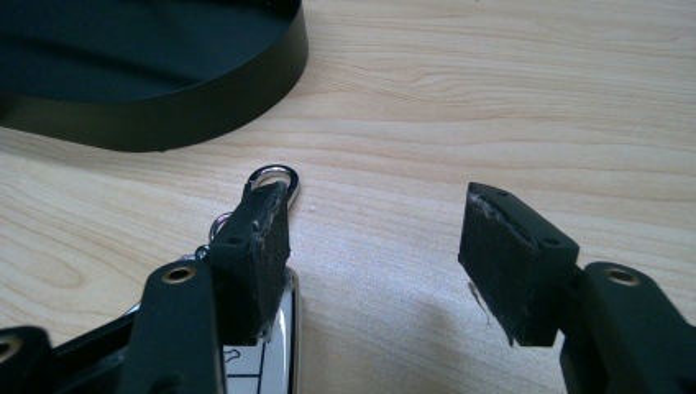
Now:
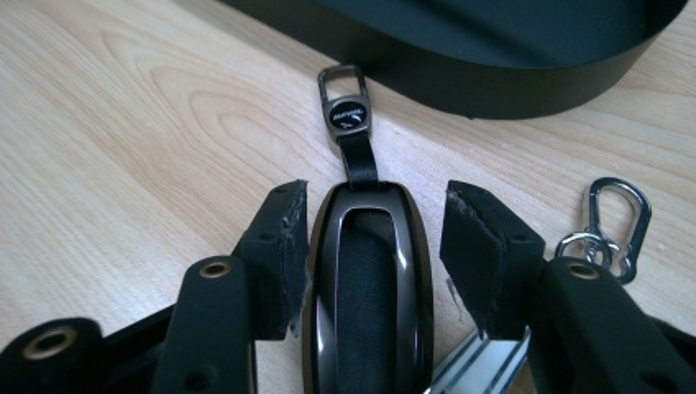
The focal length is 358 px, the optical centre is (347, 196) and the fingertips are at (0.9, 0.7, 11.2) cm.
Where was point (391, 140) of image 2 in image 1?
[84, 188]
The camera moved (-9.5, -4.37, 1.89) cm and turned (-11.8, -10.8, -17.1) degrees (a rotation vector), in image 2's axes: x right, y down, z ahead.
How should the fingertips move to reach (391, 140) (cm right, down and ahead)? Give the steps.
Match in image 1: (84, 188)
Lens distortion: small
With the camera's turn undone = (84, 188) rotated by (11.8, 10.8, 17.1) degrees = (190, 55)
Shift in x = 190 − 391 = -201 px
Pixels from centre = 190 − 347 = -157 px
Depth = (focal length × move right − pixels from centre × move ahead) / shift = (358 × (-9.5) − (-157) × 1.89) / (-201) = (-3401 − (-296.73)) / (-201) = -3104.27 / (-201) = 15.4 cm
Right of the camera = (x − centre x) × depth / focal length = (391 − 347) × 15.4 / 358 = 1.9 cm
Down from the camera = (y − centre y) × depth / focal length = (140 − 196) × 15.4 / 358 = -2.4 cm
Offset = (right, down, depth) − fingertips = (1.9, -2.4, 15.4) − (0.9, 0.7, 11.2) = (1.0, -3.1, 4.2) cm
If I closed now, would that point be between the fingertips? no
